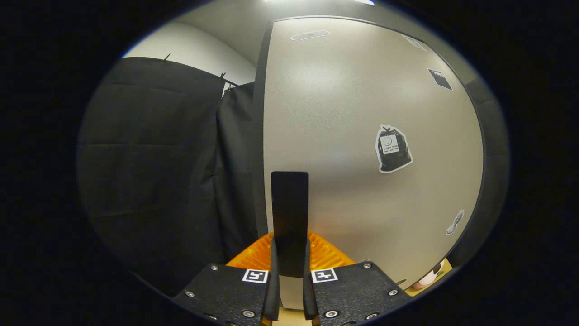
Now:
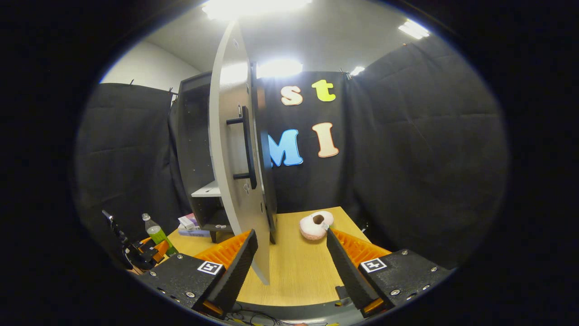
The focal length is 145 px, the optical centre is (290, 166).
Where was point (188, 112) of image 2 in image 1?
[247, 116]
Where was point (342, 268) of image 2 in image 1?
on the gripper
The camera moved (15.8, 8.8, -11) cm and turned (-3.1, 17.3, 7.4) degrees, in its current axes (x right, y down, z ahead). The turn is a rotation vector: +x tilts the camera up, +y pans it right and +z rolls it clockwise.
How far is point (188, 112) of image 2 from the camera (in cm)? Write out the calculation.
In image 1: (247, 116)
Lens distortion: too large to triangulate
Depth: about 51.1 cm
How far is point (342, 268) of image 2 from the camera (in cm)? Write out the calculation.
In image 1: it moves with the camera, so can't triangulate
Depth: about 8.2 cm
